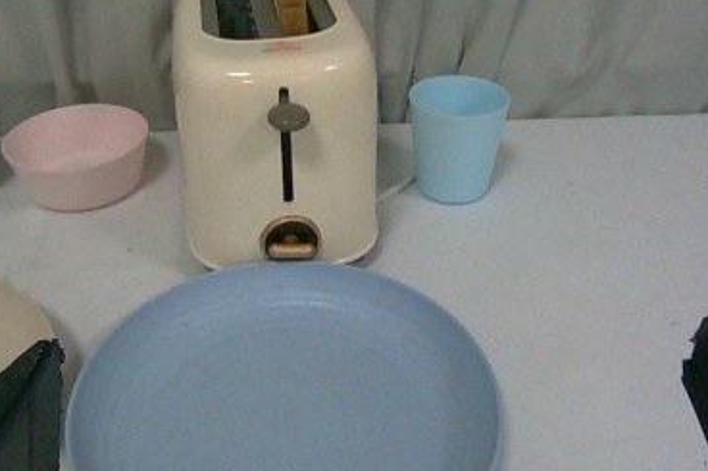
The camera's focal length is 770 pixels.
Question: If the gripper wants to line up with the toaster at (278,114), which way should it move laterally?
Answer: left

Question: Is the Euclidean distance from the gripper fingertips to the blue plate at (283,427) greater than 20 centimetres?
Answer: Yes

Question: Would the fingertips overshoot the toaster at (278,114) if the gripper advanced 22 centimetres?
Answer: No

